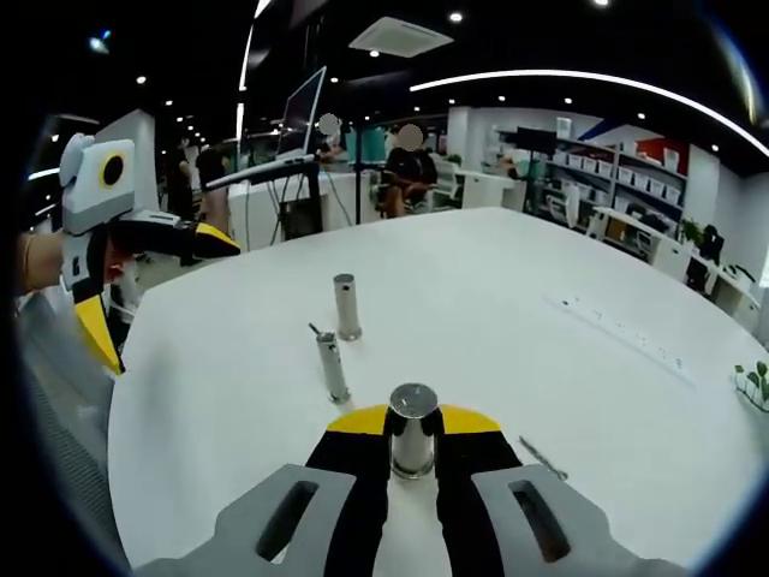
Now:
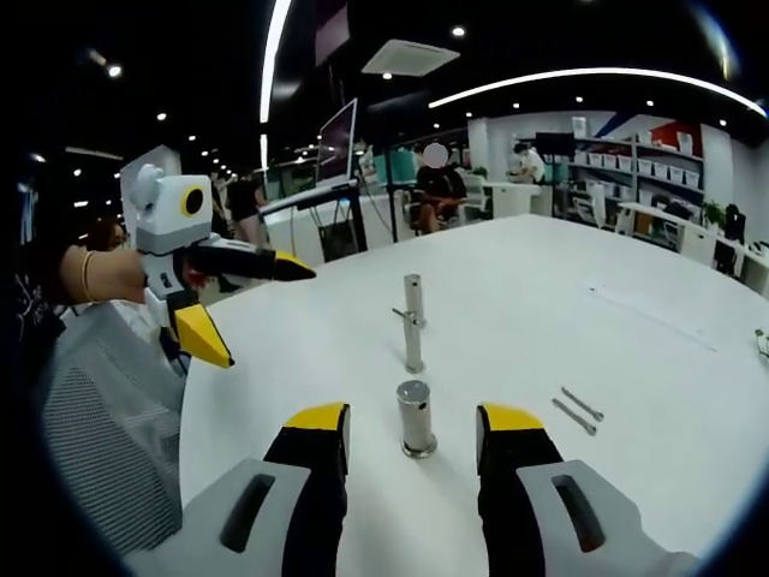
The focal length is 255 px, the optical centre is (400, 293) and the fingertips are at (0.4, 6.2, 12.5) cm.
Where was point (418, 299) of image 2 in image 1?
[350, 306]
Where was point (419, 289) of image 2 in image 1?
[352, 293]
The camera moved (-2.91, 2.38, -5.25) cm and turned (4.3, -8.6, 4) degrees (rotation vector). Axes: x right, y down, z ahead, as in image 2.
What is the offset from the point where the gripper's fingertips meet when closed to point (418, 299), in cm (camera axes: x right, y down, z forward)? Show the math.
Same point in image 1: (350, 306)
Lens distortion: small
Corrected for the turn = (350, 306) rotated by (-4.3, 8.6, -4) degrees = (390, 327)
Disparity in x = 390 - 418 = -28 px
Pixels from centre = 390 - 400 = -10 px
Depth = (focal length * move right - pixels from centre * move ahead) / disparity = (255 * (-2.91) - (-10) * (-5.25)) / (-28) = (-742.05 - 52.5) / (-28) = -794.55 / (-28) = 28.4 cm
Right of the camera = (x - centre x) * depth / focal length = (418 - 400) * 28.4 / 255 = 2.0 cm
Down from the camera = (y - centre y) * depth / focal length = (299 - 293) * 28.4 / 255 = 0.7 cm
Offset = (right, down, depth) - fingertips = (2.0, 0.7, 28.4) - (0.4, 6.2, 12.5) = (1.6, -5.5, 15.9) cm
Between the fingers? no
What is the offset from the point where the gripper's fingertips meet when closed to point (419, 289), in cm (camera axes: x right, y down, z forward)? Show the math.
Same point in image 1: (352, 293)
Lens distortion: small
Corrected for the turn = (352, 293) rotated by (-4.3, 8.6, -4) degrees = (392, 314)
Disparity in x = 392 - 419 = -27 px
Pixels from centre = 392 - 400 = -8 px
Depth = (focal length * move right - pixels from centre * move ahead) / disparity = (255 * (-2.91) - (-8) * (-5.25)) / (-27) = (-742.05 - 42) / (-27) = -784.05 / (-27) = 29.0 cm
Right of the camera = (x - centre x) * depth / focal length = (419 - 400) * 29.0 / 255 = 2.2 cm
Down from the camera = (y - centre y) * depth / focal length = (289 - 293) * 29.0 / 255 = -0.5 cm
Offset = (right, down, depth) - fingertips = (2.2, -0.5, 29.0) - (0.4, 6.2, 12.5) = (1.8, -6.7, 16.5) cm
Between the fingers? no
